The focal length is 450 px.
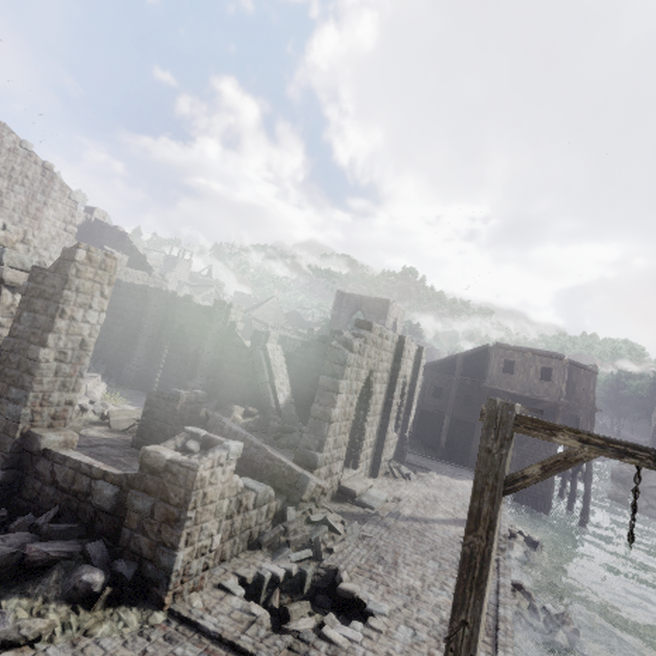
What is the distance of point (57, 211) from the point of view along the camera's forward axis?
25583mm

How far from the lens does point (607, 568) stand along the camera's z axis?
2299 cm

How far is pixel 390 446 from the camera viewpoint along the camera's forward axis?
24.5 m

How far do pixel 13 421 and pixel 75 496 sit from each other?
224cm

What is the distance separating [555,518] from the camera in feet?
99.0

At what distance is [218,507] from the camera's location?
9.25m

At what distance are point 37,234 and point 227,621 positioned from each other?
79.4ft

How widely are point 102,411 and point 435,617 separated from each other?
13422mm

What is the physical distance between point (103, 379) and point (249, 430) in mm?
10189

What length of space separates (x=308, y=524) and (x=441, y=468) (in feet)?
56.4

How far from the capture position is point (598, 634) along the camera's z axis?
15788 mm

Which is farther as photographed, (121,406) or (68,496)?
(121,406)

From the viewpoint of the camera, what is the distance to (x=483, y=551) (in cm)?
462

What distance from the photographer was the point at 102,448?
1430 centimetres

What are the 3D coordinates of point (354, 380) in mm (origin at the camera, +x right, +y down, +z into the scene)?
(955, 1845, 16609)

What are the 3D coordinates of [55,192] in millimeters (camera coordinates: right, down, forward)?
(-15568, -7826, 25234)

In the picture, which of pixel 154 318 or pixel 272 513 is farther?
pixel 154 318

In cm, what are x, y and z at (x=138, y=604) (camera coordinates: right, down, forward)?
(-317, 459, 814)

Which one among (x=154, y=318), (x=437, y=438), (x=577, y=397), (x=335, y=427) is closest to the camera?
(x=335, y=427)

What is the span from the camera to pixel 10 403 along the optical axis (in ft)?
33.7

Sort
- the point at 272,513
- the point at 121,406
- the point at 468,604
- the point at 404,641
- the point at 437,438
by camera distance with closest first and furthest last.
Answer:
the point at 468,604 → the point at 404,641 → the point at 272,513 → the point at 121,406 → the point at 437,438

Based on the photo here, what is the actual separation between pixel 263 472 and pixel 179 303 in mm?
16271

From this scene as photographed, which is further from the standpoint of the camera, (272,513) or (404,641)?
(272,513)
